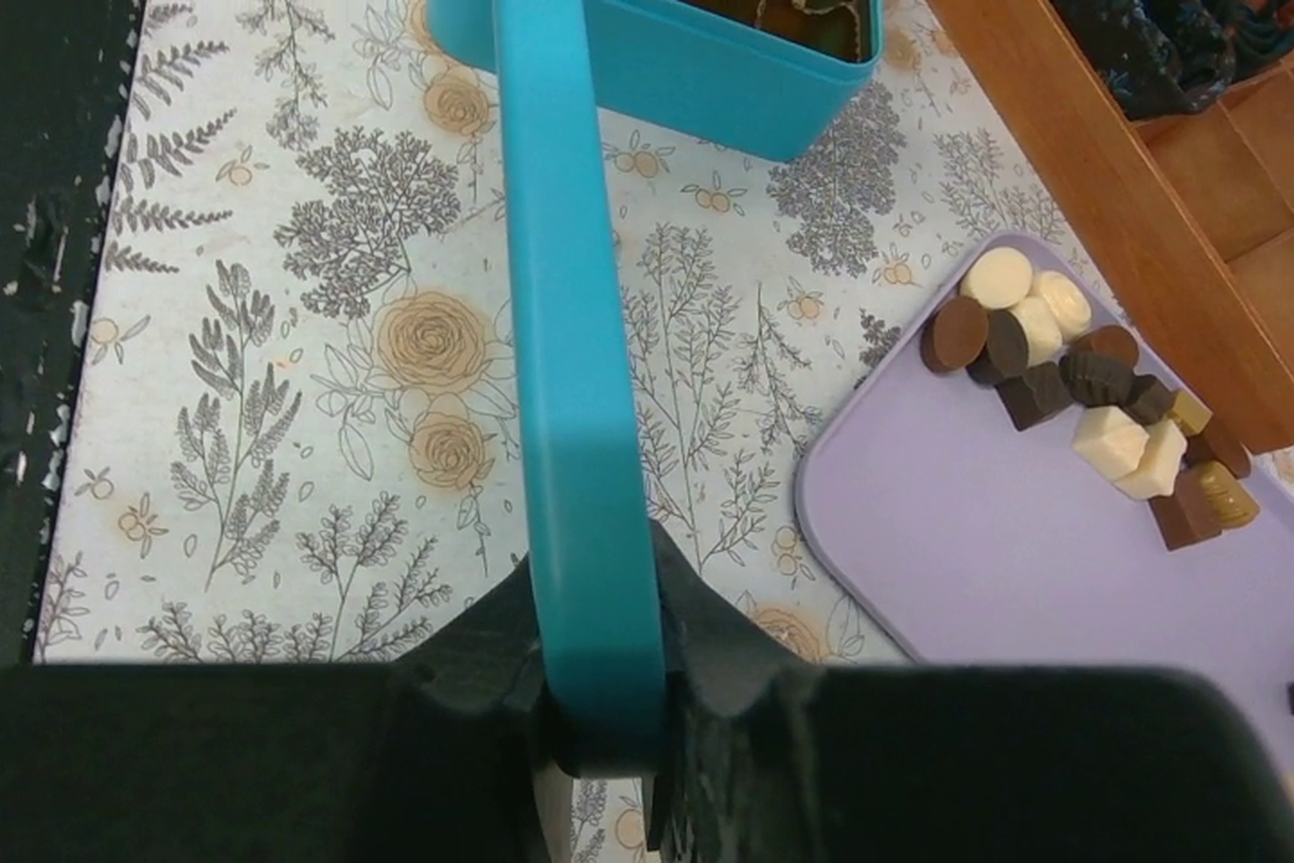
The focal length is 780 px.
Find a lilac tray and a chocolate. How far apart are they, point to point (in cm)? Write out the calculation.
Lilac tray: at (994, 552), depth ≈ 33.0 cm
Chocolate: at (957, 324), depth ≈ 34.1 cm
Offset across the image ≈ 10.0 cm
Depth offset = 34.1 − 33.0 = 1.1 cm
Distance = √(offset across the image² + depth offset²) = √(10.0² + 1.1²) = 10.1 cm
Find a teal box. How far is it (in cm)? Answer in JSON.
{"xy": [703, 76], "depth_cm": 31.3}
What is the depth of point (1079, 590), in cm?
33.8
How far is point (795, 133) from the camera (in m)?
0.341
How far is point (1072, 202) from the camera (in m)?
0.412
